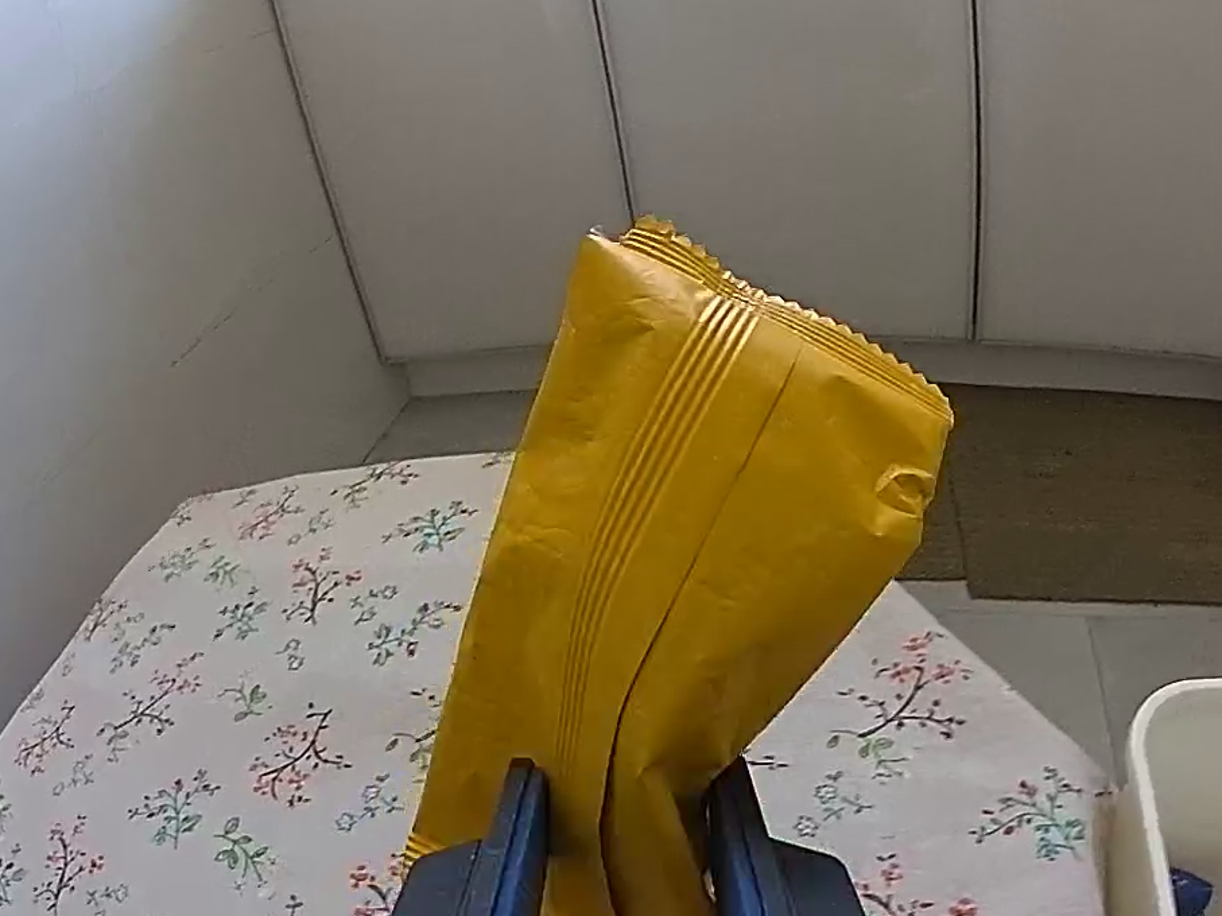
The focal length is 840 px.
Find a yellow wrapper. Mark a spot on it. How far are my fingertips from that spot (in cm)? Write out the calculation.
Where the fingertips would meet: pixel (634, 813), depth ≈ 12.9 cm
Yellow wrapper: pixel (722, 480), depth ≈ 9.9 cm
Ahead = object depth − fingertip depth = 9.9 − 12.9 = -3.0 cm
Right of the fingertips ≈ 1.0 cm
Down from the fingertips ≈ -4.9 cm
Total distance = √(ahead² + right² + down²) = √((-3.0)² + 1.0² + (-4.9)²) = 5.8 cm
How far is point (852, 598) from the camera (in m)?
0.10
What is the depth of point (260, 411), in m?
0.89
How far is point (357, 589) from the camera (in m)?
0.45
